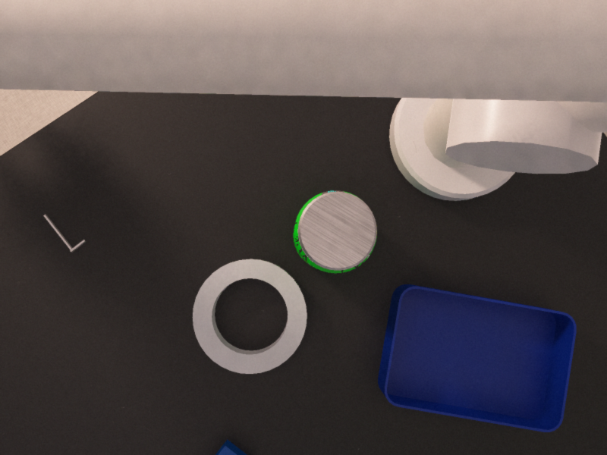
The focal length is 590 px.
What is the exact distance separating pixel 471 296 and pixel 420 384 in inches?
4.33

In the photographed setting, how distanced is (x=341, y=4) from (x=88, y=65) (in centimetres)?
13.0

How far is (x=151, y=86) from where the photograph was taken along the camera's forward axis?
306 mm

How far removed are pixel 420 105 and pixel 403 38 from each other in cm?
33.6

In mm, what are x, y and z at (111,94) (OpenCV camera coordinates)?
(-202, -140, 617)

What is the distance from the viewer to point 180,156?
61.6cm

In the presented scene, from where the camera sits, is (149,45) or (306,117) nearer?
(149,45)

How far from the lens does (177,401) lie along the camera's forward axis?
60.4cm

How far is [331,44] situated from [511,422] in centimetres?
45.5

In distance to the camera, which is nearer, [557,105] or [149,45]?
[149,45]

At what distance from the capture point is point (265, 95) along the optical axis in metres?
0.621

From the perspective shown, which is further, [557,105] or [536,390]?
[536,390]

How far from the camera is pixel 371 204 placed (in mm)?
619

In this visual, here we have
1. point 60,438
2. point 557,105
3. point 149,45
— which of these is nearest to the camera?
point 149,45

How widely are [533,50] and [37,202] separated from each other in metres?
0.518

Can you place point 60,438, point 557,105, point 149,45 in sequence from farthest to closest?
point 60,438 > point 557,105 > point 149,45

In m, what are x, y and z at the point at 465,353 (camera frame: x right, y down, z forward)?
(0.169, 0.132, 0.611)

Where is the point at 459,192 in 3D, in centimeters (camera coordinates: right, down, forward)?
(15.6, -3.5, 58.7)

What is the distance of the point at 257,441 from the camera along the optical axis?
1.982 feet

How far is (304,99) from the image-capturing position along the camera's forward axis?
622mm

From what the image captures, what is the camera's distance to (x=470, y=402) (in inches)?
23.98

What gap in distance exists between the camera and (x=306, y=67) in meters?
0.280

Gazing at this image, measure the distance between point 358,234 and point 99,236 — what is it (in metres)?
0.284
